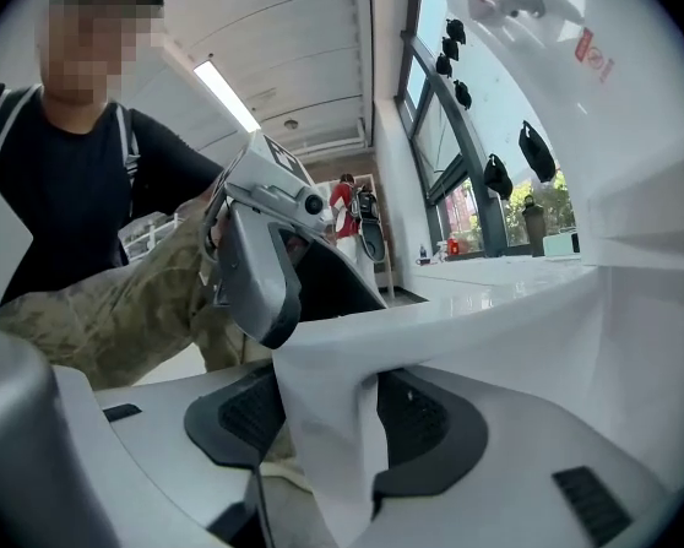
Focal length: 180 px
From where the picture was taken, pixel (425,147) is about 1.584 m away.
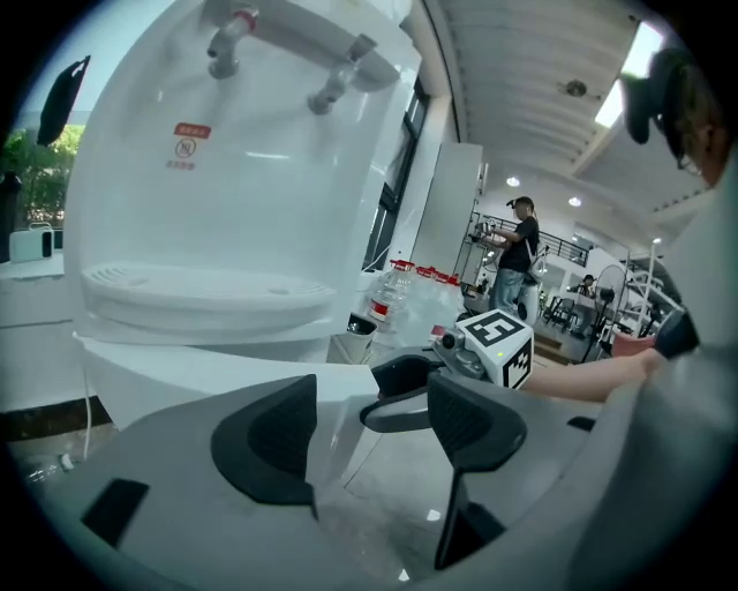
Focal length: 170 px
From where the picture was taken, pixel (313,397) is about 0.082 m away.
